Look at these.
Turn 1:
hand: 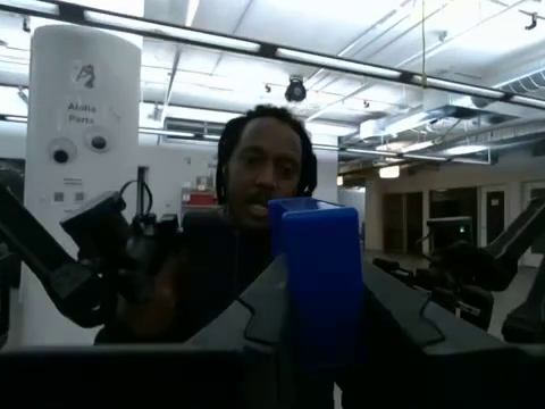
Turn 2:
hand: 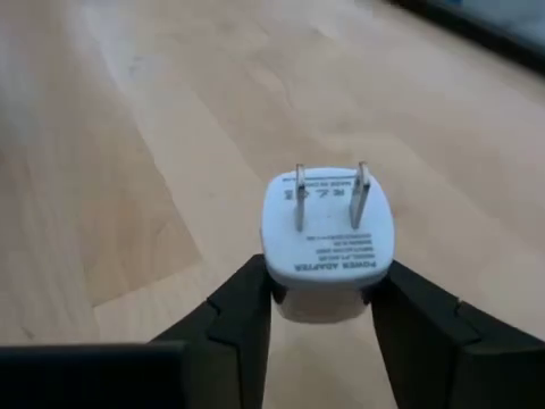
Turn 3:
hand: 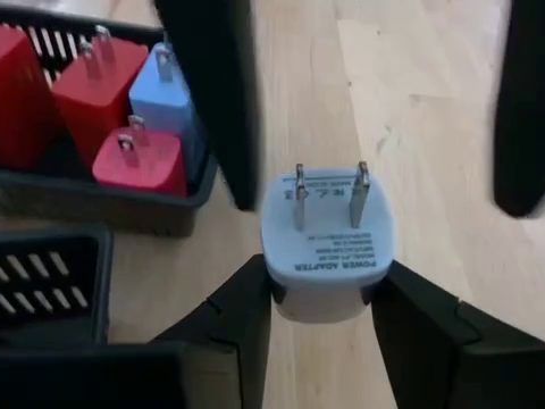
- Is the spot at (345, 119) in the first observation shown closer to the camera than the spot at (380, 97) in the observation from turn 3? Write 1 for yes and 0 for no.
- 0
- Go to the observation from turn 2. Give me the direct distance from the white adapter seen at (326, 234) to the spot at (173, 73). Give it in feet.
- 0.9 feet.
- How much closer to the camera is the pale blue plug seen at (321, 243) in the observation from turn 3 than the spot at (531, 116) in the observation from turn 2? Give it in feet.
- 0.6 feet.
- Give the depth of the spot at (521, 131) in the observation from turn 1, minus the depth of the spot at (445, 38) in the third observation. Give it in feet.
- 15.5 feet.
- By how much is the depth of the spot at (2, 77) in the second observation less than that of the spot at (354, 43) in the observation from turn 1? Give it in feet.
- 11.0 feet.
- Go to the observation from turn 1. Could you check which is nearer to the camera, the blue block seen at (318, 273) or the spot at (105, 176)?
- The blue block seen at (318, 273).
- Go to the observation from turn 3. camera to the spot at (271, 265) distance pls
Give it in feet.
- 0.3 feet.
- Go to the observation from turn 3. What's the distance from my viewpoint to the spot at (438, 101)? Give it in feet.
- 0.9 feet.
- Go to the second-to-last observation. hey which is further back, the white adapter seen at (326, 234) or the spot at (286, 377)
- The spot at (286, 377).
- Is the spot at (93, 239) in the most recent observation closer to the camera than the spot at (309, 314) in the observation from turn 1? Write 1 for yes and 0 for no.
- 0
